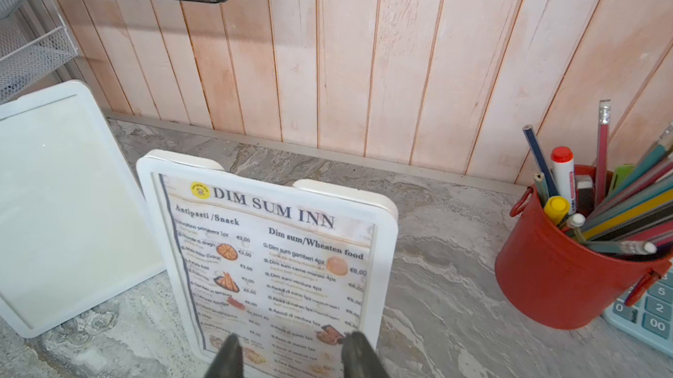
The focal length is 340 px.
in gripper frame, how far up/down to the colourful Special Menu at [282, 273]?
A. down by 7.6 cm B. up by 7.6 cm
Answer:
A.
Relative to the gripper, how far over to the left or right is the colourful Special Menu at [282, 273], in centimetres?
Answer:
Left by 1.2 cm
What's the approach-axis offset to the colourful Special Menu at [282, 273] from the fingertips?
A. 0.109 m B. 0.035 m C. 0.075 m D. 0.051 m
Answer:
A.
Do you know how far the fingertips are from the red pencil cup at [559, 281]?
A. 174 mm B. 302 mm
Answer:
B.
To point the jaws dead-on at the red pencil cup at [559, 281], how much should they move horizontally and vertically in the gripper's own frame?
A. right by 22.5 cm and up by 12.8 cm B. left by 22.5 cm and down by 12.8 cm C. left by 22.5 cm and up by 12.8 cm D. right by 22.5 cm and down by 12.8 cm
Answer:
D.
